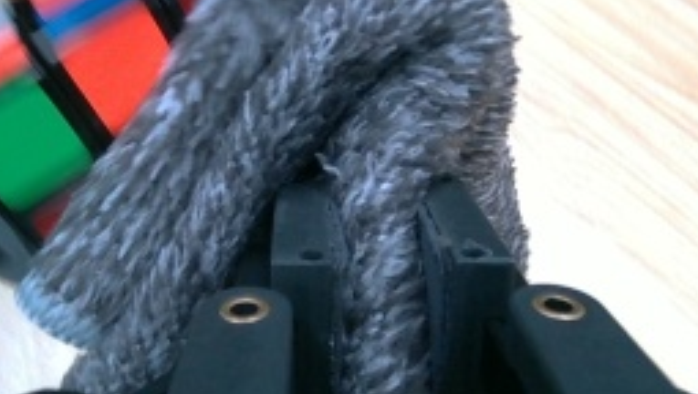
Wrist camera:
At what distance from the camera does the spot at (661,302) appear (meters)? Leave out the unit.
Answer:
0.216
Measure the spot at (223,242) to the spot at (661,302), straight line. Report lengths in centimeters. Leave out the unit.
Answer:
18.7
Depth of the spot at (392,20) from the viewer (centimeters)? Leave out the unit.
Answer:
8.6
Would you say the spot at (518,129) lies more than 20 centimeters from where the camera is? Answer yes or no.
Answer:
Yes
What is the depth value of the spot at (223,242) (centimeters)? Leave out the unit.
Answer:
8.1
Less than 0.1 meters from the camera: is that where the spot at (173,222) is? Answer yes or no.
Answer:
Yes
